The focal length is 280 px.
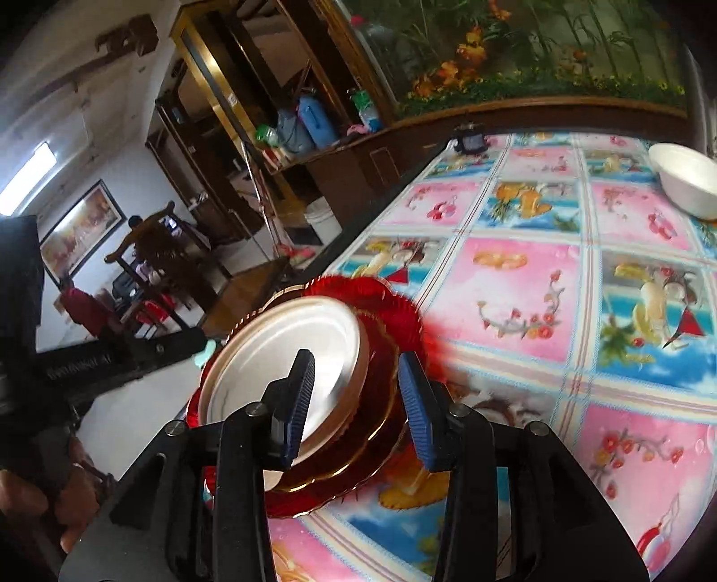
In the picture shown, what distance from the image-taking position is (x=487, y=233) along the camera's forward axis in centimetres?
26.1

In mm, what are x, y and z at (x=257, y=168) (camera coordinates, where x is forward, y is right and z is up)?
(1960, -776, 994)

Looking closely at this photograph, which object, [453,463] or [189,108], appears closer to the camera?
[453,463]

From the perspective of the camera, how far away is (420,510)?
0.113 metres

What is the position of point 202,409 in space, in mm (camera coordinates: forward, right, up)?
(174, -116, -89)

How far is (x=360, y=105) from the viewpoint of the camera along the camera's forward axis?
1.185 meters

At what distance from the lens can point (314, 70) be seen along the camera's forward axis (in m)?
1.157

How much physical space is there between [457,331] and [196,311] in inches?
118.11

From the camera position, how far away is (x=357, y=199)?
156.5 cm

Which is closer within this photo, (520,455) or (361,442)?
(520,455)

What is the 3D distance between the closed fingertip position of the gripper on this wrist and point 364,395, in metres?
0.030

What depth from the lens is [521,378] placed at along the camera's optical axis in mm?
145

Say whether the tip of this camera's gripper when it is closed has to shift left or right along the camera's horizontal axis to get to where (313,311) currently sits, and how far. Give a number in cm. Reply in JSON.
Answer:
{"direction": "left", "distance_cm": 3.2}

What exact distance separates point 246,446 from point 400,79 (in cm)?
152.3

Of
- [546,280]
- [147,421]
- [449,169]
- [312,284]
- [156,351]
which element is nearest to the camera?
[156,351]

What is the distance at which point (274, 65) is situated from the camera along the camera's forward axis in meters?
1.545

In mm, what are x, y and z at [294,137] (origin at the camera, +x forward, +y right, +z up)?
(1528, -382, 987)

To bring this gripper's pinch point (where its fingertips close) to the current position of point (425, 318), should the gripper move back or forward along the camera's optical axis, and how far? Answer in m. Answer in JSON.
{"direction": "forward", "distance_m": 0.091}

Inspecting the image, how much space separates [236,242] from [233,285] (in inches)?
109.48

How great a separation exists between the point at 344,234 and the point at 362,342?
279 mm

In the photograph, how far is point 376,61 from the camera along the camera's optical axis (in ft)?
3.394

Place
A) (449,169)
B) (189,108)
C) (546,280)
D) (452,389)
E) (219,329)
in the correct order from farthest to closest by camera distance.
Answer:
(189,108), (219,329), (449,169), (546,280), (452,389)

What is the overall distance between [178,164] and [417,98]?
4147mm

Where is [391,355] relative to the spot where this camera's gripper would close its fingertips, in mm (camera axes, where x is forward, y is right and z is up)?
(34, 21, -1)

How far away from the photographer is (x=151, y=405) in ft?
5.517

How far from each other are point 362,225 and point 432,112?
1083mm
